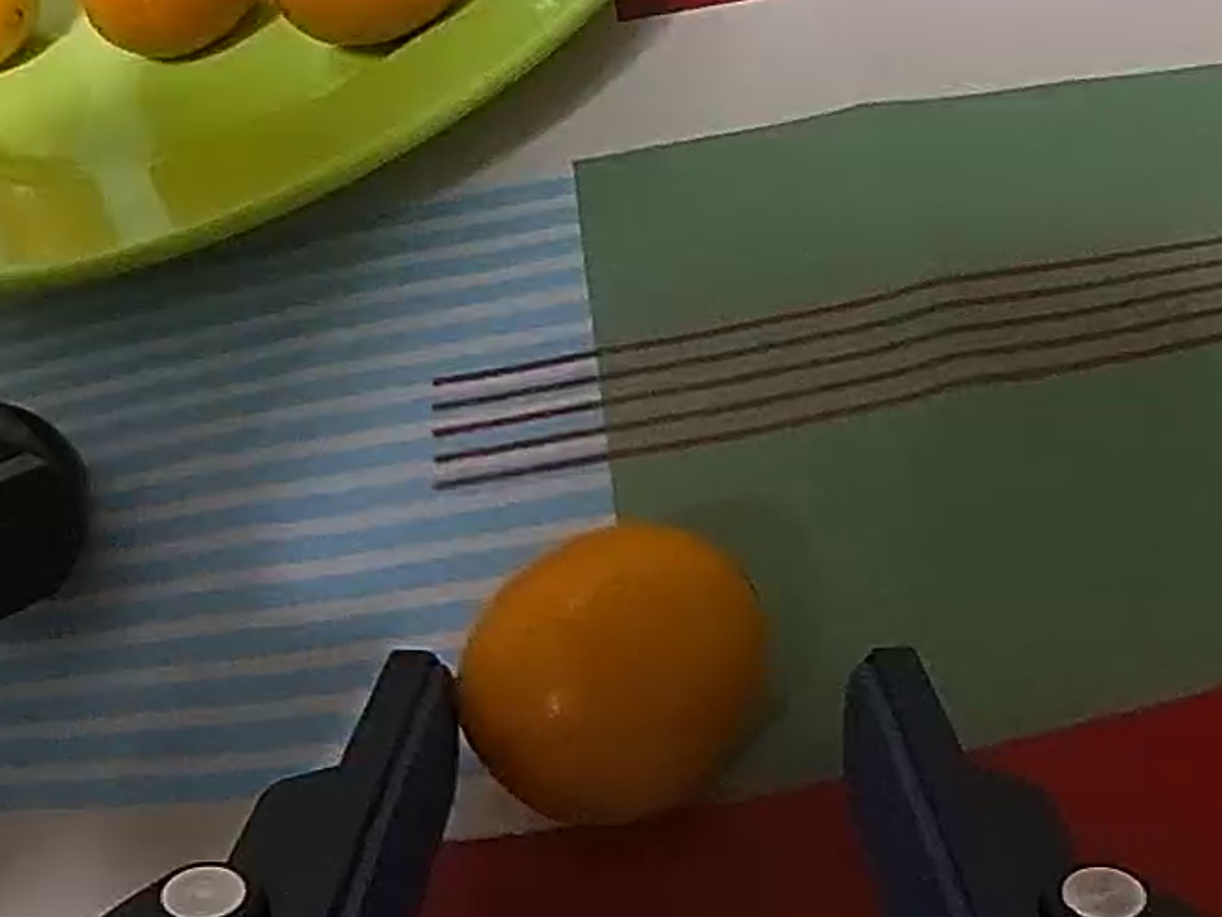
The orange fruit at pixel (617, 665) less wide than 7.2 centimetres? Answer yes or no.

yes

